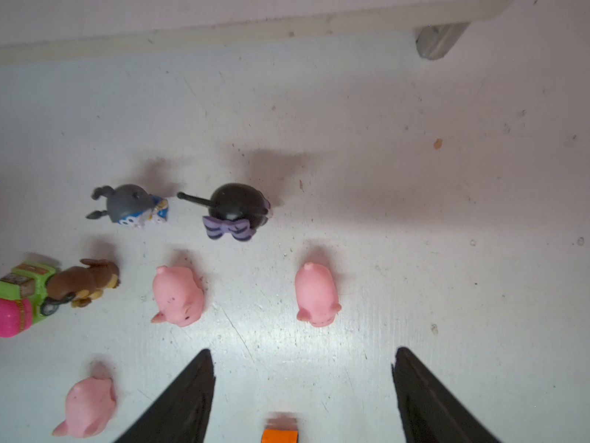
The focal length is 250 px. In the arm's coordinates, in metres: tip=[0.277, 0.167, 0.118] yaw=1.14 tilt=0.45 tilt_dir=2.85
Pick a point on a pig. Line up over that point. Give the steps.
Pig: at (316, 296)
Spot straight below the gripper: (311, 292)
Offset right in the image ≈ 0.003 m
Offset up in the image ≈ -0.003 m
Image right, in the arm's axes = (cos(yaw), sin(yaw)) = (cos(1.14), sin(1.14)) = (0.418, 0.909)
Image up, in the arm's axes = (-sin(yaw), cos(yaw)) = (-0.909, 0.418)
Move = offset right × image right + offset up × image up = 0.003 × (0.418, 0.909) + (-0.003) × (-0.909, 0.418) = (0.004, 0.001) m
Goal = tip + move = (0.277, 0.167) + (0.004, 0.001) = (0.281, 0.168) m
Length of the move = √(0.004² + 0.001²) = 0.004 m
Already lined up (within 0.02 m)? 0.004 < 0.02, so yes
